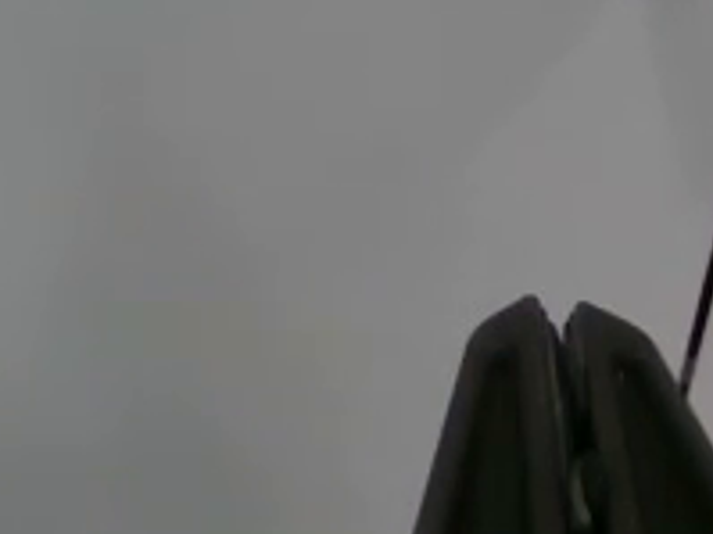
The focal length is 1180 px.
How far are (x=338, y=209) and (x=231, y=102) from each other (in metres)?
0.052

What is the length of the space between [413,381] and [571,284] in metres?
0.089

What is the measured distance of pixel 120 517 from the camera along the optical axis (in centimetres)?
60.0

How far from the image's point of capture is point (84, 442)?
0.563 metres

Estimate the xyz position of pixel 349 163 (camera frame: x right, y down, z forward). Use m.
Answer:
(-0.001, -0.034, 0.408)

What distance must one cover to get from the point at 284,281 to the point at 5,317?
0.458 feet

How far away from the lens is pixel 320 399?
49.4 cm

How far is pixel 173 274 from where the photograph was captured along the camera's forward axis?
0.471 metres

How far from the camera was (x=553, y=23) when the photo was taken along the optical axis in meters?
0.350

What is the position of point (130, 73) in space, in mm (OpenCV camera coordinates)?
(-74, -64, 412)

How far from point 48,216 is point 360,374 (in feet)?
0.443

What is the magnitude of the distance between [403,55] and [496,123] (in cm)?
3.6

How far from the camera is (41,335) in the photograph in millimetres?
520

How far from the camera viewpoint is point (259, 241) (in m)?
0.445

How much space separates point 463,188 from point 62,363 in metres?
0.220

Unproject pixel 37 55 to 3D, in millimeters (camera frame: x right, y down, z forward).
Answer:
(-106, -70, 419)

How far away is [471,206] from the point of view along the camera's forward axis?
1.325 ft

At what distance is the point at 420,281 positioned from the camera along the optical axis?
0.435 metres
